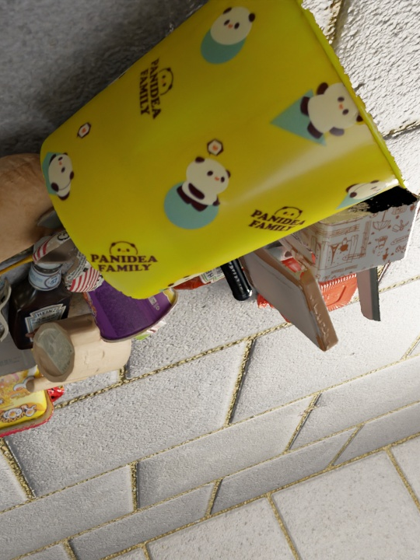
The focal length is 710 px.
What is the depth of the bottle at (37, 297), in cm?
90.1
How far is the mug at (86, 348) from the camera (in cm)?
94.2
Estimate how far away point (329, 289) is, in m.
1.085
